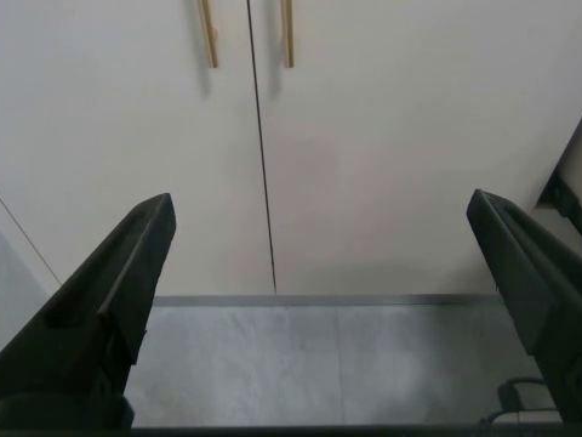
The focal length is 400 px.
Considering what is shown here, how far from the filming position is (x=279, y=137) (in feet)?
1.532

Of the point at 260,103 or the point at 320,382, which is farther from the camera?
the point at 320,382

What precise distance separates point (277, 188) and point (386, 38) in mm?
222

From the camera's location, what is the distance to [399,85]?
42.3cm

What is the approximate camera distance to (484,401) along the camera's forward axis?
659 mm

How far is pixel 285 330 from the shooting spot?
0.748 metres

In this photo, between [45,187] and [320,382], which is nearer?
[45,187]

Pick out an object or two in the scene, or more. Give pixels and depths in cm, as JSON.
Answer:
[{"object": "white cupboard doors", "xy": [394, 145], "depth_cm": 47.3}, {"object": "grey floor", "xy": [320, 352], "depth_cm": 71.8}]

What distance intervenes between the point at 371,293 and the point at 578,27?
17.96 inches

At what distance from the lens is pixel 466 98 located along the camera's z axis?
1.419 ft

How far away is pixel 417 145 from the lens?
473mm

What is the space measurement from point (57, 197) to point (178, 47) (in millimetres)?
283

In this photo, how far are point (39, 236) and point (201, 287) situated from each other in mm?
252

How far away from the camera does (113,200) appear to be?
1.765ft

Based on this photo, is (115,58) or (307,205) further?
(307,205)

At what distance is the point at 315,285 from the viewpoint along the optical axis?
0.664 metres

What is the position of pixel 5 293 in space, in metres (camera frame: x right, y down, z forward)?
(-0.407, 0.106, 0.560)

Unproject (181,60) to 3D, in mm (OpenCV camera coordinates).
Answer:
(-112, -162, 405)
